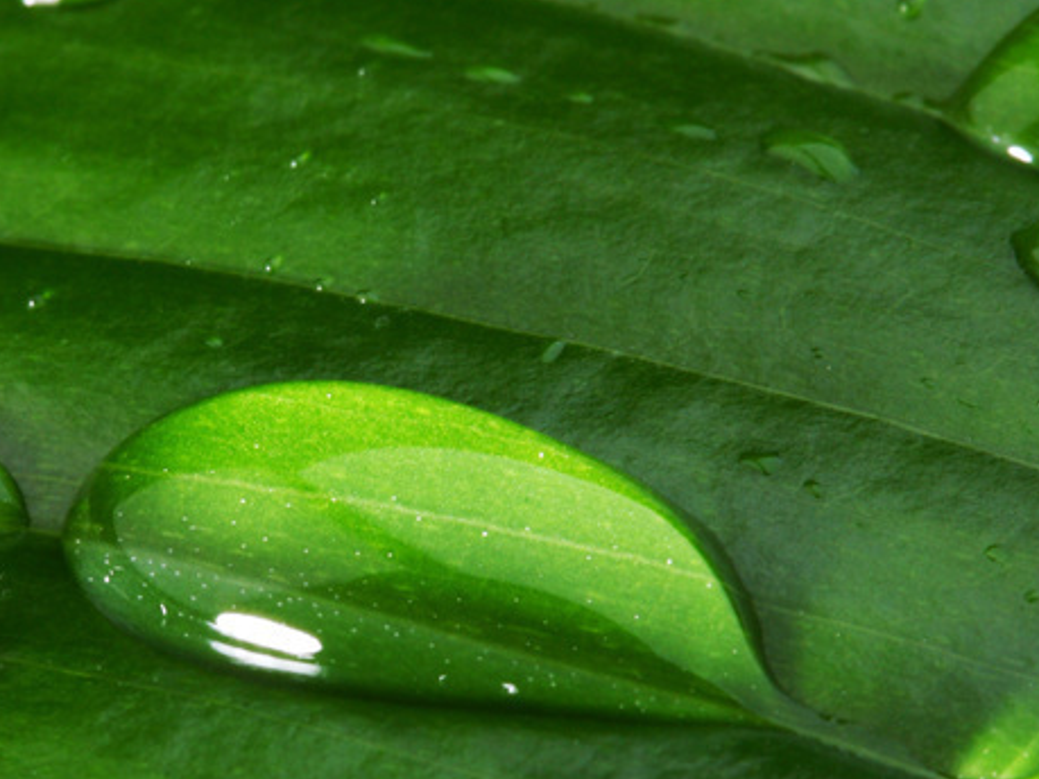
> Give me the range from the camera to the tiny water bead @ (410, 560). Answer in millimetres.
36 mm
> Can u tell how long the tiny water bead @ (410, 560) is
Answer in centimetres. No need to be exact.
1 cm
